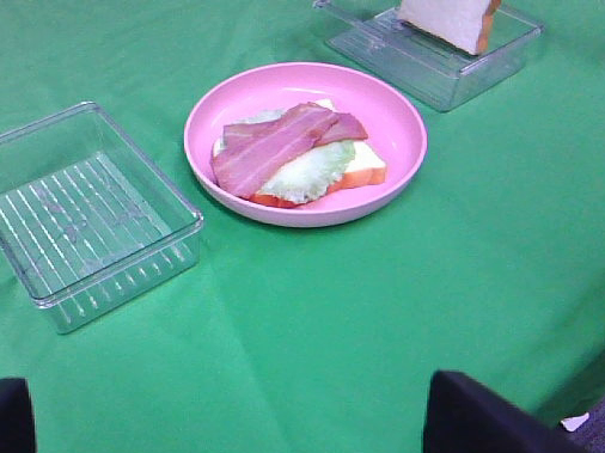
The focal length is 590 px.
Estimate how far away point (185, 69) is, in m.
0.65
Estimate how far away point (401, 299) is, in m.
0.44
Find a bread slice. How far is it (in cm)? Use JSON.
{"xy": [462, 23], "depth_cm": 62.3}
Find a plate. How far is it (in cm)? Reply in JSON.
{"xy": [273, 86], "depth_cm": 58.6}
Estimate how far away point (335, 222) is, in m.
0.47
